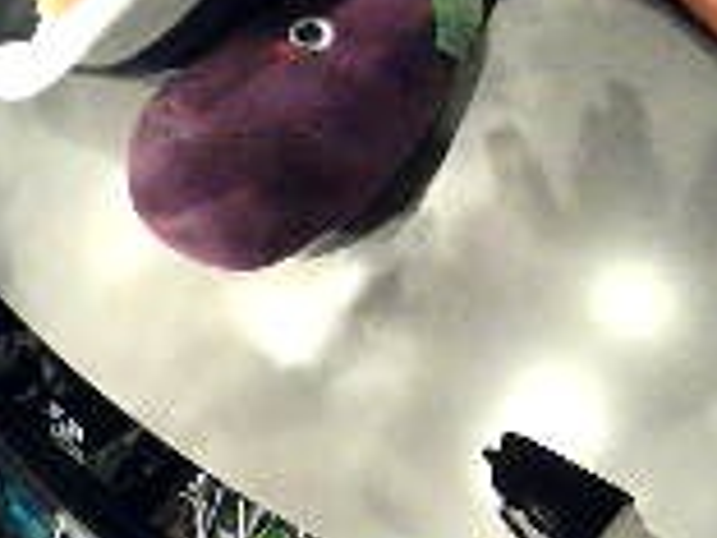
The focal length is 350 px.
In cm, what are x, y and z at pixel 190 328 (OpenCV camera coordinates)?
(-10.4, 3.4, 20.0)

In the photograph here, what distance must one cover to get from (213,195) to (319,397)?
4.92 inches

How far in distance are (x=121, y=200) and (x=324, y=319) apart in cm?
16.2

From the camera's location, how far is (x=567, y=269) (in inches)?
5.97

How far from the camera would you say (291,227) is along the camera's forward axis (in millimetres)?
119

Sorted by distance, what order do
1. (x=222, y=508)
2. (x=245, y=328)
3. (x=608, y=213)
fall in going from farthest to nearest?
1. (x=222, y=508)
2. (x=245, y=328)
3. (x=608, y=213)

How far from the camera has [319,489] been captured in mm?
185

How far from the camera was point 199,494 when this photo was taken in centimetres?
51.9

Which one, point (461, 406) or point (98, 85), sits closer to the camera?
point (461, 406)

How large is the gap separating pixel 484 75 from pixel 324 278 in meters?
0.13

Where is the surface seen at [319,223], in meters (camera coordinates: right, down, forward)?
(-0.014, -0.017, 0.124)

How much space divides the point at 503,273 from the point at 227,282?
0.480ft

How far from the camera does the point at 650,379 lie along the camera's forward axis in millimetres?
141

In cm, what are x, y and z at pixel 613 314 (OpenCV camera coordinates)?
(12.5, 1.6, 14.6)

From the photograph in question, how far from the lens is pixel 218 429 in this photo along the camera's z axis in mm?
199

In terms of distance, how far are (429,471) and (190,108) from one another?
0.651 feet

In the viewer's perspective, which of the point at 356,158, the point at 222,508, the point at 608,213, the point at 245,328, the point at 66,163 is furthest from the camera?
the point at 222,508

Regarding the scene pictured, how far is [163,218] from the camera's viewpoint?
111 millimetres

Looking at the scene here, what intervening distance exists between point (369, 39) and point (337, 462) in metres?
0.20

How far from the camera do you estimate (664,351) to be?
13.9cm

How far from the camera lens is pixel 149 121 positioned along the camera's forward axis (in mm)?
107

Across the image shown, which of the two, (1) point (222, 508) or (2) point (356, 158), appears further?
(1) point (222, 508)

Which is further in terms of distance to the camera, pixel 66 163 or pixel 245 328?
pixel 66 163
